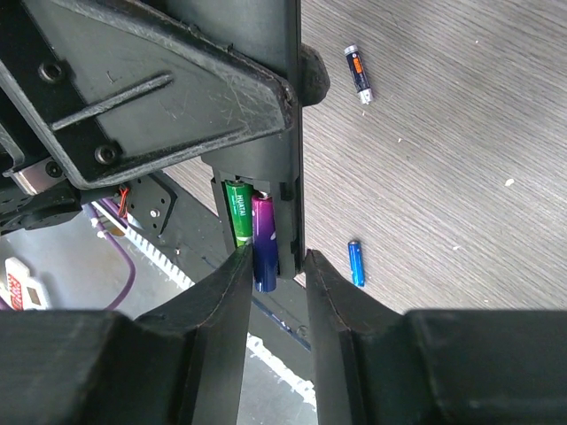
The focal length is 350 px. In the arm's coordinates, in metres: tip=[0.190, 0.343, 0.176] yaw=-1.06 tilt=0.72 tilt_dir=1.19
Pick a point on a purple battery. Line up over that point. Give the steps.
Purple battery: pixel (264, 245)
Spot straight below the gripper: (278, 254)
Gap right in the picture ≈ 0.000 m
Gap up in the picture ≈ 0.008 m
Picture right, in the arm's axes = (cos(yaw), sin(yaw)) = (cos(-1.06), sin(-1.06)) = (0.489, -0.872)
Picture up, in the arm's axes = (-sin(yaw), cos(yaw)) = (0.872, 0.489)
Move = gap right · picture right + gap up · picture up = 0.000 · (0.489, -0.872) + 0.008 · (0.872, 0.489) = (0.007, 0.004) m
Target = tip + move = (0.190, 0.343) + (0.007, 0.004) = (0.197, 0.347) m
Distance to move = √(0.007² + 0.004²) = 0.008 m
Lined up before moving (within 0.02 m)? 0.008 < 0.02, so yes
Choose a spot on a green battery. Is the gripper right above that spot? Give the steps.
Green battery: pixel (239, 192)
Spot straight below the gripper: (278, 254)
Gap right in the picture ≈ -0.007 m
Gap up in the picture ≈ 0.030 m
Picture right, in the arm's axes = (cos(yaw), sin(yaw)) = (cos(-1.06), sin(-1.06)) = (0.489, -0.872)
Picture up, in the arm's axes = (-sin(yaw), cos(yaw)) = (0.872, 0.489)
Move = gap right · picture right + gap up · picture up = -0.007 · (0.489, -0.872) + 0.030 · (0.872, 0.489) = (0.023, 0.021) m
Target = tip + move = (0.190, 0.343) + (0.023, 0.021) = (0.213, 0.364) m
Distance to move = √(0.023² + 0.021²) = 0.031 m
Lined up (within 0.02 m)? 0.031 ≥ 0.02, so no
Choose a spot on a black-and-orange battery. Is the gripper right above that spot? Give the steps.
Black-and-orange battery: pixel (351, 52)
Spot straight below the gripper: (278, 254)
Gap right in the picture ≈ -0.023 m, ignoring height (the point only appears right of the landing spot because of the viewpoint)
Gap up in the picture ≈ 0.093 m
Picture right, in the arm's axes = (cos(yaw), sin(yaw)) = (cos(-1.06), sin(-1.06)) = (0.489, -0.872)
Picture up, in the arm's axes = (-sin(yaw), cos(yaw)) = (0.872, 0.489)
Move = gap right · picture right + gap up · picture up = -0.023 · (0.489, -0.872) + 0.093 · (0.872, 0.489) = (0.070, 0.066) m
Target = tip + move = (0.190, 0.343) + (0.070, 0.066) = (0.260, 0.409) m
Distance to move = √(0.070² + 0.066²) = 0.096 m
Lined up (within 0.02 m)? 0.096 ≥ 0.02, so no
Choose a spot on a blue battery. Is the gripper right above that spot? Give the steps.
Blue battery: pixel (355, 254)
Spot straight below the gripper: (278, 254)
Gap right in the picture ≈ -0.010 m, ignoring height (the point only appears right of the landing spot because of the viewpoint)
Gap up in the picture ≈ -0.068 m
Picture right, in the arm's axes = (cos(yaw), sin(yaw)) = (cos(-1.06), sin(-1.06)) = (0.489, -0.872)
Picture up, in the arm's axes = (-sin(yaw), cos(yaw)) = (0.872, 0.489)
Move = gap right · picture right + gap up · picture up = -0.010 · (0.489, -0.872) + (-0.068) · (0.872, 0.489) = (-0.064, -0.025) m
Target = tip + move = (0.190, 0.343) + (-0.064, -0.025) = (0.126, 0.318) m
Distance to move = √((-0.064)² + (-0.025)²) = 0.069 m
Lined up (within 0.02 m)? 0.069 ≥ 0.02, so no
